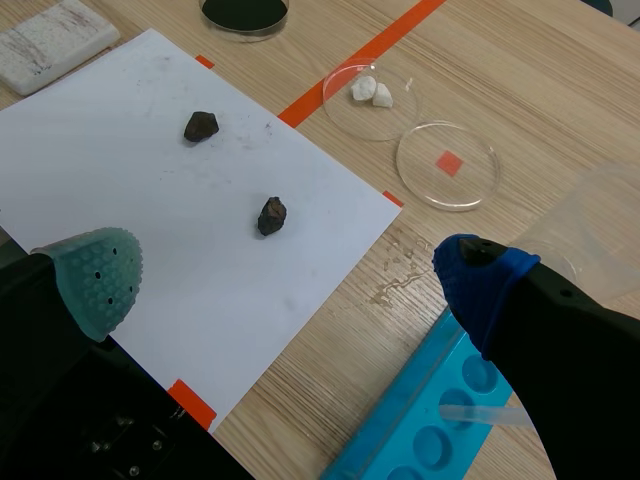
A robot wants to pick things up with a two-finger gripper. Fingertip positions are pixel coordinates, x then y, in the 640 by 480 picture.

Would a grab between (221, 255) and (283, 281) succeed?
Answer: No

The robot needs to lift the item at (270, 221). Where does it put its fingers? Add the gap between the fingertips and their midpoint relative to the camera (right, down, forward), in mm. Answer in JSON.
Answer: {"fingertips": [[250, 210], [296, 231]], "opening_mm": 39, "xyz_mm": [-40, -13, 296]}

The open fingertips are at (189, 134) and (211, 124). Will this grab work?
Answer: No

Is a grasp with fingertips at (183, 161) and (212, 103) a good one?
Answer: Yes

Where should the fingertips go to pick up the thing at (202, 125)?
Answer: [[180, 123], [226, 140]]

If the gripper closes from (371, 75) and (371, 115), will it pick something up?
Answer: Yes

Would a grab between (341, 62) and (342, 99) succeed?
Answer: No

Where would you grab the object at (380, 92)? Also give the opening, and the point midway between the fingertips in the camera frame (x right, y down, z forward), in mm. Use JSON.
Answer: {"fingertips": [[334, 106], [403, 90]], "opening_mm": 70, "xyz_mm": [40, -128, 358]}

